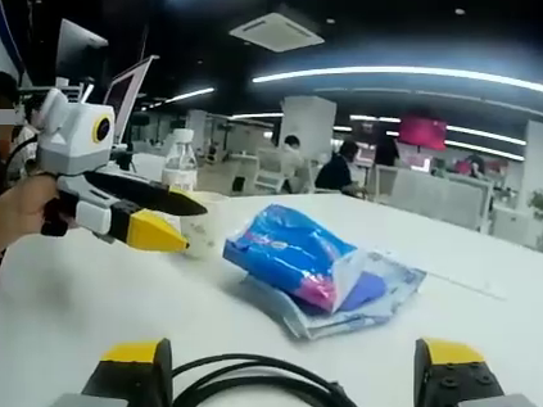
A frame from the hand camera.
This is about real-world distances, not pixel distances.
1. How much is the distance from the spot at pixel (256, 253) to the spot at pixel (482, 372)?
240 mm
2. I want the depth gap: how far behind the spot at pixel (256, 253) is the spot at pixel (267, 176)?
3433 mm
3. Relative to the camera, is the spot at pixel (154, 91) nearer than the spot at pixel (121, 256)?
no
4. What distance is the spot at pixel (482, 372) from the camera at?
56 mm
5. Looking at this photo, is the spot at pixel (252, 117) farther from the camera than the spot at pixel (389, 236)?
yes
